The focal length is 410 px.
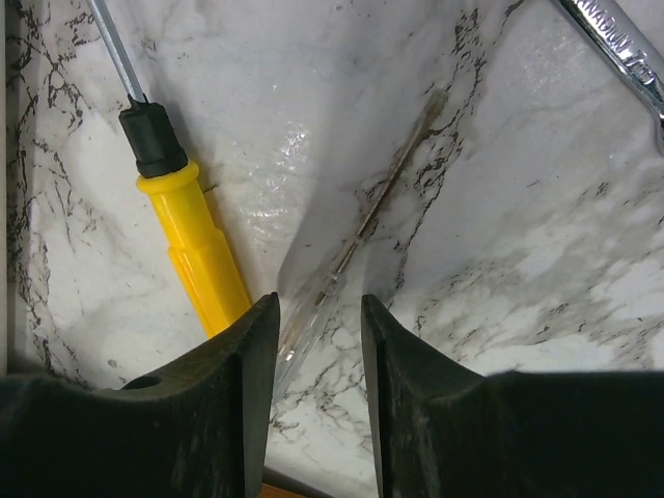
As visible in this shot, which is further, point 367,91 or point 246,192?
point 246,192

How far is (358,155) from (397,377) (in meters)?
0.070

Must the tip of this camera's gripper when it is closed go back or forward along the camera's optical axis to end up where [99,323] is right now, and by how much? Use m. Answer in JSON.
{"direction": "forward", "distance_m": 0.035}

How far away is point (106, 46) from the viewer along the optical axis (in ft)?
0.386

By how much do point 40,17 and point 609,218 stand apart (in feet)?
0.579

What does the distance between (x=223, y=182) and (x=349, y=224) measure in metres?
0.044

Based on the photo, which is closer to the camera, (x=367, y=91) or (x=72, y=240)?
(x=367, y=91)

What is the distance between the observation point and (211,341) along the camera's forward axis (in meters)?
0.101

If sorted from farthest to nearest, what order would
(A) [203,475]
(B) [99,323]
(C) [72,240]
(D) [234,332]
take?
(B) [99,323] > (C) [72,240] > (D) [234,332] > (A) [203,475]

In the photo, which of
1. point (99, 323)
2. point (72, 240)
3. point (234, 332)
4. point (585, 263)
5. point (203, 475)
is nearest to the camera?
point (203, 475)

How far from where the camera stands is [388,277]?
0.471 feet

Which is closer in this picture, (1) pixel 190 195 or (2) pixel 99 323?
(1) pixel 190 195

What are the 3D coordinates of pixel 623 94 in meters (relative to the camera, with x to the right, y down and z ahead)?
(0.073, -0.040, 0.102)

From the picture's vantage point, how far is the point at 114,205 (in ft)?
0.485

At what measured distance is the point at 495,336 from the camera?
0.149 meters

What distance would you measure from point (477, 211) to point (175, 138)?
9.4 centimetres

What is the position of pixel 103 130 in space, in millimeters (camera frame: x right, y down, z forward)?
(-76, -40, 132)

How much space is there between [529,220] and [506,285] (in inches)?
0.99

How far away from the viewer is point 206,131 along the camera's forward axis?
0.127 meters

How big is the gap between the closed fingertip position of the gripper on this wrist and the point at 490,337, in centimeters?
6.4

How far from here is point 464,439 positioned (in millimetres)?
40

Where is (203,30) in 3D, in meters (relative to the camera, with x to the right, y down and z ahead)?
(-0.036, -0.061, 0.111)

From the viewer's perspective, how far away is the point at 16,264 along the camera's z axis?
0.173m

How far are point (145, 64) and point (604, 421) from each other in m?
0.135

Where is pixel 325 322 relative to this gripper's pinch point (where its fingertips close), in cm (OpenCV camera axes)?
(0.2, 0.8, 1.1)

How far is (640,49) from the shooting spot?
0.096 meters

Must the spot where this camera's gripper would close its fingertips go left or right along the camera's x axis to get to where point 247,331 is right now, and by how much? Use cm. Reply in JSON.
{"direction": "left", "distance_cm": 1.7}
